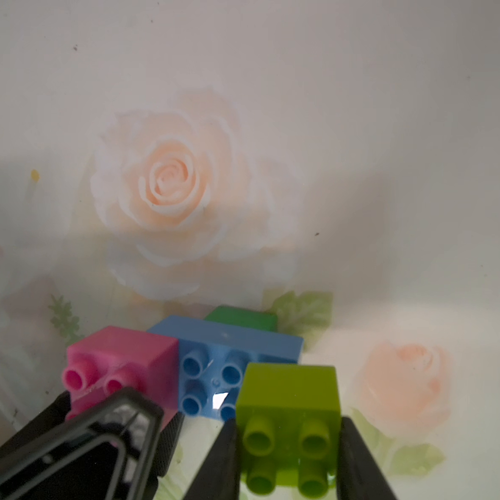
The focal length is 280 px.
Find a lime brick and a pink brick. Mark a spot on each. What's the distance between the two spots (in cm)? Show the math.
Lime brick: at (287, 405), depth ~ 8.2 cm
Pink brick: at (121, 357), depth ~ 10.2 cm
Difference across the image ~ 6.0 cm
Depth difference = 10.2 - 8.2 = 2.0 cm
Distance = sqrt(difference across the image**2 + depth difference**2) = sqrt(6.0**2 + 2.0**2) = 6.3 cm
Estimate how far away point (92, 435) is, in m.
0.093
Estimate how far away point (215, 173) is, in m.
0.147
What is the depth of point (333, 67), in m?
0.127
